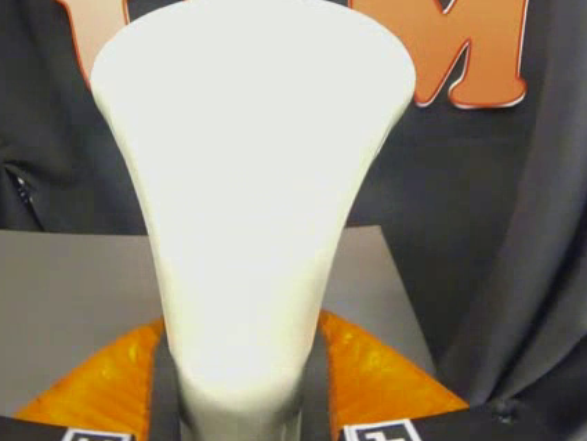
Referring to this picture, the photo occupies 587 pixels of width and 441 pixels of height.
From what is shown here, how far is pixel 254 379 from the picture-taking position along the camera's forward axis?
0.390 feet

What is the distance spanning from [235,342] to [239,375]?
1.3 cm

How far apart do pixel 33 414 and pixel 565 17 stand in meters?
0.256

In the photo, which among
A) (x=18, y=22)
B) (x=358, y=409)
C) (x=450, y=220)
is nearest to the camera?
(x=358, y=409)

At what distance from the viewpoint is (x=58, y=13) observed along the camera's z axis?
2.040ft

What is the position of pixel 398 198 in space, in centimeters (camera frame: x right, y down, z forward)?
(20.3, -4.2, 84.9)

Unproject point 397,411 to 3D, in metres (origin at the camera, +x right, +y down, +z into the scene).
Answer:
(0.026, 0.056, 0.098)

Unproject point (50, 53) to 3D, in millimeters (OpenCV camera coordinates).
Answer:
(-452, -338, 679)

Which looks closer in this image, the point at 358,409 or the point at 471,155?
the point at 358,409

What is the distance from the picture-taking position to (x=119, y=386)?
0.347ft

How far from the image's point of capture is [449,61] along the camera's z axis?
2.221 ft

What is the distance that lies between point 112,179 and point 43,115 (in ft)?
0.700

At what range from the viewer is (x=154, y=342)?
13.2 cm

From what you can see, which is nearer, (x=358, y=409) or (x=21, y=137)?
(x=358, y=409)

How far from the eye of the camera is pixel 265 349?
118 millimetres

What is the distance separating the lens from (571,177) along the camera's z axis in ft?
0.586

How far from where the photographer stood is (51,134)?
0.800 m

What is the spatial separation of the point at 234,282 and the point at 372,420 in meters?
0.054

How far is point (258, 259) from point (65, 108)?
82.9 centimetres

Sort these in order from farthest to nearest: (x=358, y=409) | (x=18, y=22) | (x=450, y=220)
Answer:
(x=450, y=220) → (x=18, y=22) → (x=358, y=409)

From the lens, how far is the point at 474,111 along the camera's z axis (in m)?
0.734
